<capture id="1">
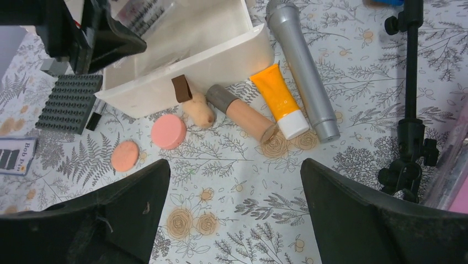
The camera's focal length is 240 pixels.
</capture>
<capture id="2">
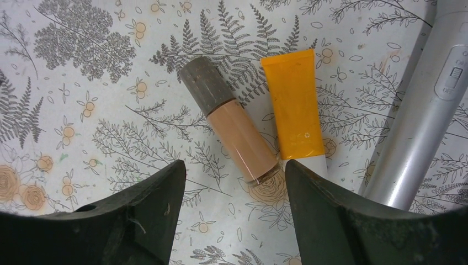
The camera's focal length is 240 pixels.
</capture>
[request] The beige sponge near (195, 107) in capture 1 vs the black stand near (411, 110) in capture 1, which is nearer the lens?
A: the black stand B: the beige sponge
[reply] A
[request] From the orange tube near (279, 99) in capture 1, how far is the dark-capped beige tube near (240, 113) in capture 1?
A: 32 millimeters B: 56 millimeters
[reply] B
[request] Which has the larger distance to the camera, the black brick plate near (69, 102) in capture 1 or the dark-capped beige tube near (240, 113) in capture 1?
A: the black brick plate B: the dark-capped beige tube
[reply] A
